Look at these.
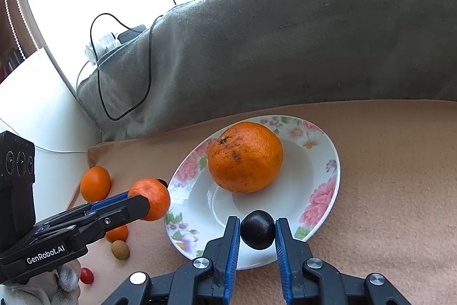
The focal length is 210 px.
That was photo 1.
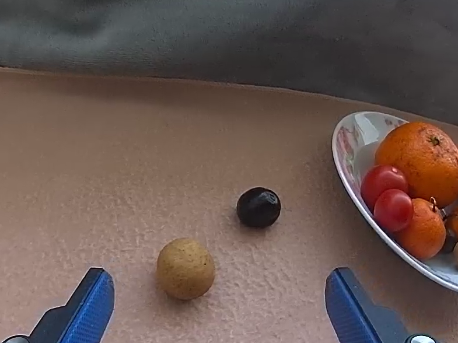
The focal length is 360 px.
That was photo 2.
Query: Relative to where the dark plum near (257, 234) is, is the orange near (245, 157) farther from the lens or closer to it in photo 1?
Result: farther
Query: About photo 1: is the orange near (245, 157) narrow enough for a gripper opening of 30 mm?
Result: no
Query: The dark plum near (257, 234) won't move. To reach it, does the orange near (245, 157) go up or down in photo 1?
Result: down
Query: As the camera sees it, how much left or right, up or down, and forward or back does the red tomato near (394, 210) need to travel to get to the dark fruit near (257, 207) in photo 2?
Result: 80 mm to the left / 2 mm up / 6 mm forward
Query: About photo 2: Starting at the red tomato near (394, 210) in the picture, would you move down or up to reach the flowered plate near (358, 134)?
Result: up
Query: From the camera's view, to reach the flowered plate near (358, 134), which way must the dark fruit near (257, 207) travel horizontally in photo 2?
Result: right
